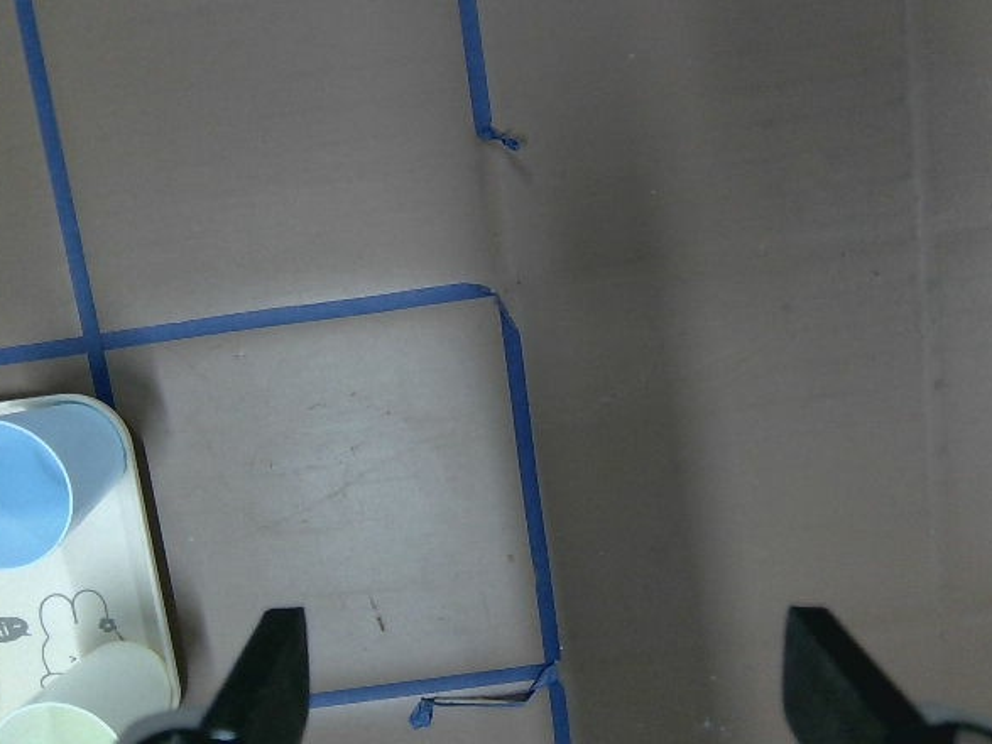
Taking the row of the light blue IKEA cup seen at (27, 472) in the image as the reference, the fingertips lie below it.
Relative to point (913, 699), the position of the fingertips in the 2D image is higher.
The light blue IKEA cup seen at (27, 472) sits 404 mm from the gripper's fingertips.
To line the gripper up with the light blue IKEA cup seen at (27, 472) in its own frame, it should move 282 mm to the left and 51 mm down.
